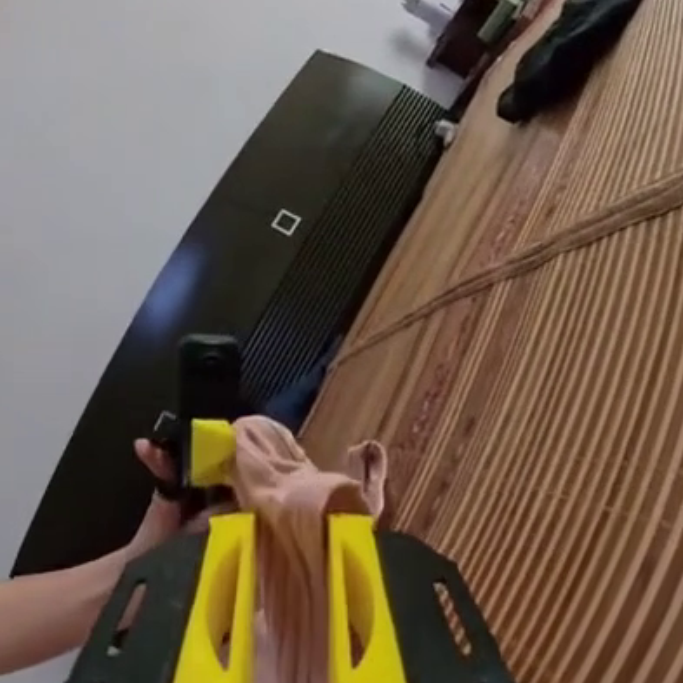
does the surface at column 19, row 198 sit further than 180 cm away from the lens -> Nope.
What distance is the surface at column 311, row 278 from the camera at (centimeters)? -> 128.4 cm.
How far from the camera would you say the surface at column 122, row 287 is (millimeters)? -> 1242 mm.
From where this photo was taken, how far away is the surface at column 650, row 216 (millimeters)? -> 205 mm.
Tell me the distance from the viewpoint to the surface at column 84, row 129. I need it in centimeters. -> 128.3 cm.
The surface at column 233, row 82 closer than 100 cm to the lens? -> Nope.
